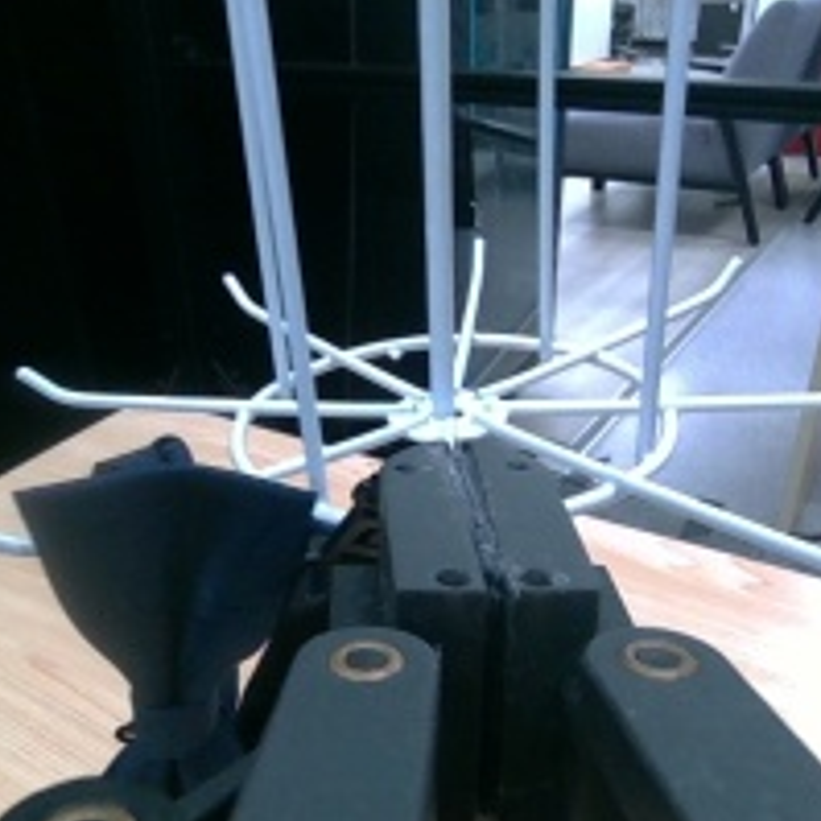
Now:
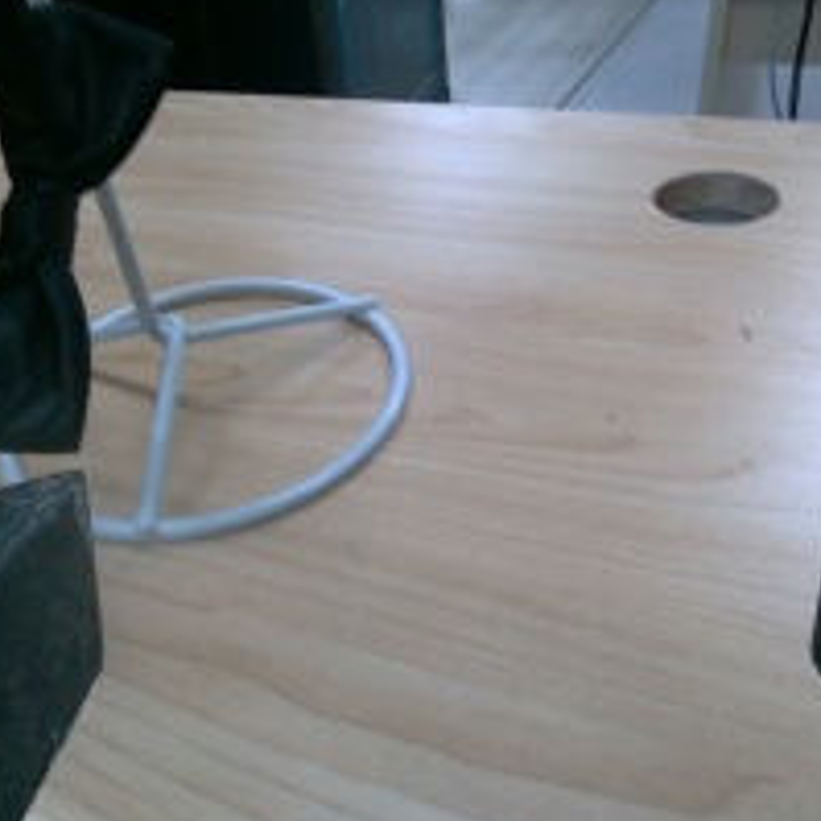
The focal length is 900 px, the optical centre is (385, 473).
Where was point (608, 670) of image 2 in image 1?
out of view
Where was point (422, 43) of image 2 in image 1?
[531, 293]
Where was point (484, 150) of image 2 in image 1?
[700, 608]
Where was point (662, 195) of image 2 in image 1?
out of view
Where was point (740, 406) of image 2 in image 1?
out of view
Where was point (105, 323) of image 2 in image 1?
hidden
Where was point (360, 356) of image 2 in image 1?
out of view
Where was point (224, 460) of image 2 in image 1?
out of view
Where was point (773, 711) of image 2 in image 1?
out of view
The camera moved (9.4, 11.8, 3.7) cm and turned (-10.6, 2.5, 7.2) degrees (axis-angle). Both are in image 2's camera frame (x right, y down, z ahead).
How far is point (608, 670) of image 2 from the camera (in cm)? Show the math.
Same point in image 1: out of view, so can't triangulate
Estimated depth: about 20.4 cm
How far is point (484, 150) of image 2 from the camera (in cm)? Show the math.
Same point in image 1: (700, 608)
Lens distortion: small
Corrected for the turn = (700, 608) rotated by (10.6, -2.5, -7.2) degrees = (658, 403)
Shift in y = 403 - 150 = 253 px
Pixels from centre = 403 - 473 = -70 px
Depth = (focal length * move down - pixels from centre * move ahead) / shift = (900 * 11.8 - (-70) * 3.7) / 253 = (10620 - (-259)) / 253 = 10879 / 253 = 43.0 cm
